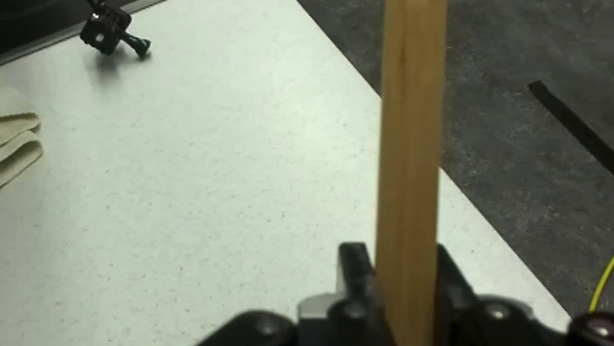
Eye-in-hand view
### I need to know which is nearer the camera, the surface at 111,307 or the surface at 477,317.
surface at 477,317

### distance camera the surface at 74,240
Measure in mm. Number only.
444

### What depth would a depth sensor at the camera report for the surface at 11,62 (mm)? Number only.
639

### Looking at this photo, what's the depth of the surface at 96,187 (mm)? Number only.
480

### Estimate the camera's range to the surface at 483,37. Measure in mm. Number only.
1952

